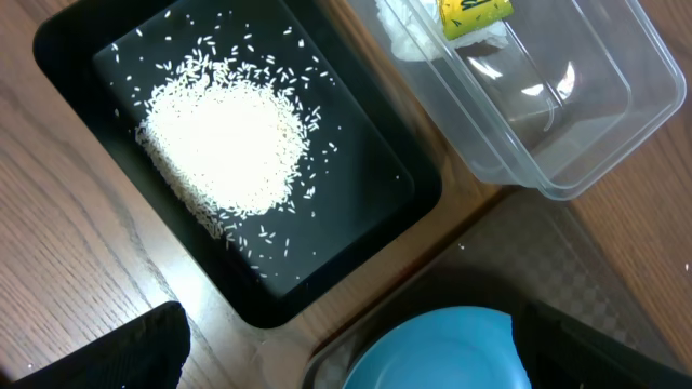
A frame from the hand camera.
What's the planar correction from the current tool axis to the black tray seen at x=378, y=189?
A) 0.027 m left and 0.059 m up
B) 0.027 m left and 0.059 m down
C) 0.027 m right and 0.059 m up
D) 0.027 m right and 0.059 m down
D
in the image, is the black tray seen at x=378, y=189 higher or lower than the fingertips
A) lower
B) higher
B
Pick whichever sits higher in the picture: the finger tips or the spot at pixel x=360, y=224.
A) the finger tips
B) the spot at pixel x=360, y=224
B
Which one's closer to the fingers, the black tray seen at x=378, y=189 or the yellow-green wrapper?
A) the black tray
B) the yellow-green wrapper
A
